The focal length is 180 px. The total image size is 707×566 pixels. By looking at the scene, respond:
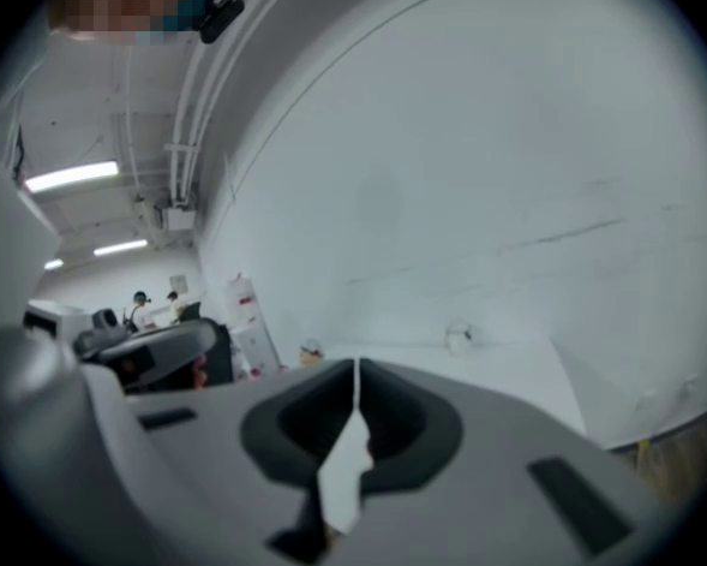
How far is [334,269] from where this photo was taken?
84.8cm

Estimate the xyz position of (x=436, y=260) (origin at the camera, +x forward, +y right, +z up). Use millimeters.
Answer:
(547, 265, 71)

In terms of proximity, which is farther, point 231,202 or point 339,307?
point 231,202

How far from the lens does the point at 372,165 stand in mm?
587

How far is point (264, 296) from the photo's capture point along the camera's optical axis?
1471mm

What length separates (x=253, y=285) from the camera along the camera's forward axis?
1.59 metres

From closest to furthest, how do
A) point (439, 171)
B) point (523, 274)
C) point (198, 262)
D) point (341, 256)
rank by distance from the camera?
1. point (523, 274)
2. point (439, 171)
3. point (341, 256)
4. point (198, 262)

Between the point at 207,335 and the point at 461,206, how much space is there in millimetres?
611

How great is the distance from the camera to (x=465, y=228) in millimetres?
467

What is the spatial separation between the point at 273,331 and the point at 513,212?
178.0 cm

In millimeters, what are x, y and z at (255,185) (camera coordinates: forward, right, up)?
(1171, -751, 729)

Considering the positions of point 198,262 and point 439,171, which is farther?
point 198,262

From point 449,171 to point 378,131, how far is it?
304mm

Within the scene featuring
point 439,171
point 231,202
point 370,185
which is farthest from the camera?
point 231,202

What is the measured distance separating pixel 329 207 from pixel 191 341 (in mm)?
753

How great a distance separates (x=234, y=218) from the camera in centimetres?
157.7

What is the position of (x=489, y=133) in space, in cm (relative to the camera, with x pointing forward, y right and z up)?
(33.7, 37.8, 40.9)

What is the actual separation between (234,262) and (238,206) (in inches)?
27.24

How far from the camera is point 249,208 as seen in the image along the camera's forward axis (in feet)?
4.30

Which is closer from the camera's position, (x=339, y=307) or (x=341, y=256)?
(x=341, y=256)

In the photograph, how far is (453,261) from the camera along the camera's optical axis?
0.51 metres

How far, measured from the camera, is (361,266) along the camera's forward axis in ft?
2.43

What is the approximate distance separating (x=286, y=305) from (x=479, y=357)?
1165 millimetres
